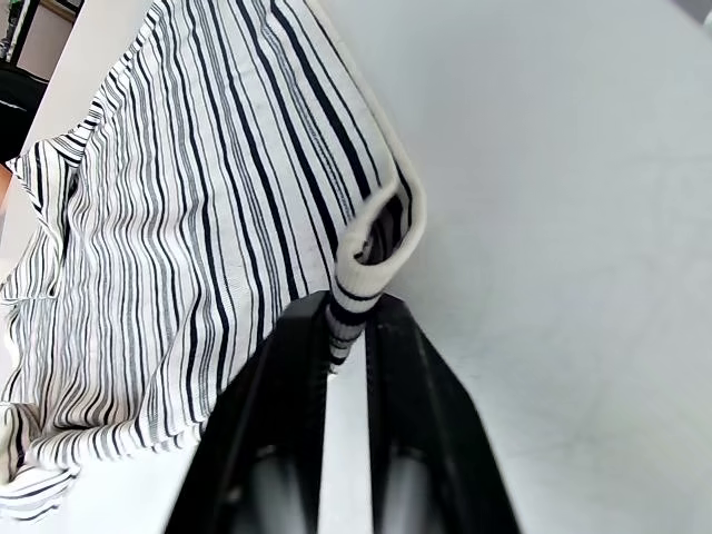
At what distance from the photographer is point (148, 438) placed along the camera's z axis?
14.6 cm

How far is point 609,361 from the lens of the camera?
0.073 meters

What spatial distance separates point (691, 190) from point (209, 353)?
15.0cm

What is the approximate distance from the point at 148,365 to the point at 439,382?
15.6cm

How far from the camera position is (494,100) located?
0.094 metres

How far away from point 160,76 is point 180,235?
13.6 cm

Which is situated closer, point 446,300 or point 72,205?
point 446,300

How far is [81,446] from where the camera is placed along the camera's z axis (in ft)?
0.604

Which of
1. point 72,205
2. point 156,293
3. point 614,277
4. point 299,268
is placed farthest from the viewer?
point 72,205

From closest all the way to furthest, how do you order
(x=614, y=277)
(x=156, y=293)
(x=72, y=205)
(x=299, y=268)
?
(x=614, y=277)
(x=299, y=268)
(x=156, y=293)
(x=72, y=205)

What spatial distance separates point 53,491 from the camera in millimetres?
209

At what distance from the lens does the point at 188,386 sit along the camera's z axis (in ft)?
0.443

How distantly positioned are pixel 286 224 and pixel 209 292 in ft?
0.159

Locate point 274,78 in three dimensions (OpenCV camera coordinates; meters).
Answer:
(-0.036, -0.089, 0.146)

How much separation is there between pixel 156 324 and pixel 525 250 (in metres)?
0.166

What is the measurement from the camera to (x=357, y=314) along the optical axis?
81 millimetres

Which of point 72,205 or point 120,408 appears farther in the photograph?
point 72,205

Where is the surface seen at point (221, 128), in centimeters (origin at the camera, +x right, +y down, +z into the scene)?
(-6.6, -7.6, 16.4)

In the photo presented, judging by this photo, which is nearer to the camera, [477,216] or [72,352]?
[477,216]

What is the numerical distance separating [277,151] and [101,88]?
274mm

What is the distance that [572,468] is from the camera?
7.4cm

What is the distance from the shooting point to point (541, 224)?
0.276 ft

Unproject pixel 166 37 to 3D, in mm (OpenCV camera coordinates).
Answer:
(-133, -172, 233)
